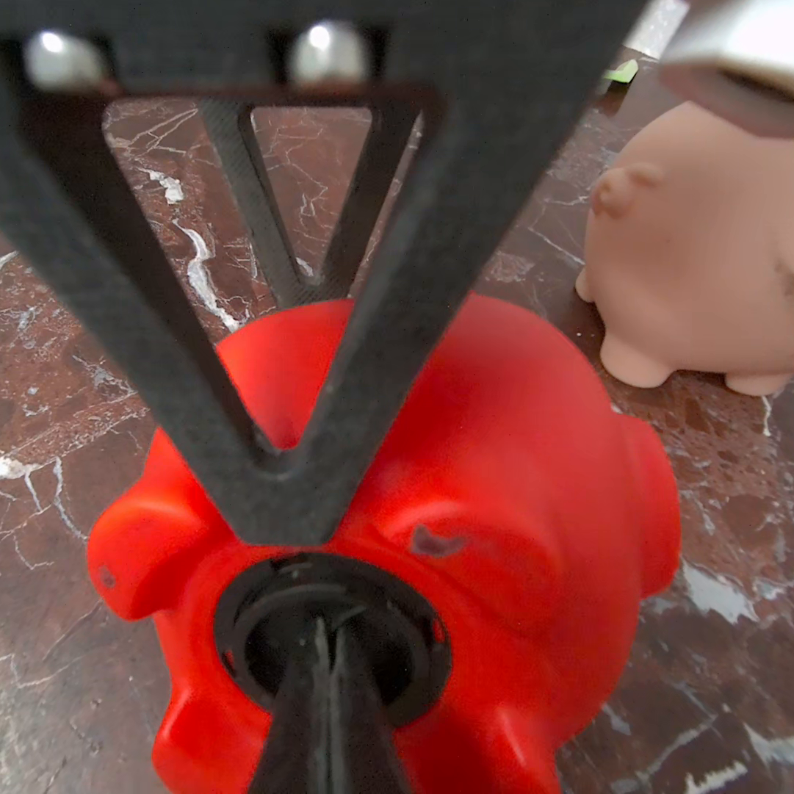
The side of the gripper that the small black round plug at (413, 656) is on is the right.
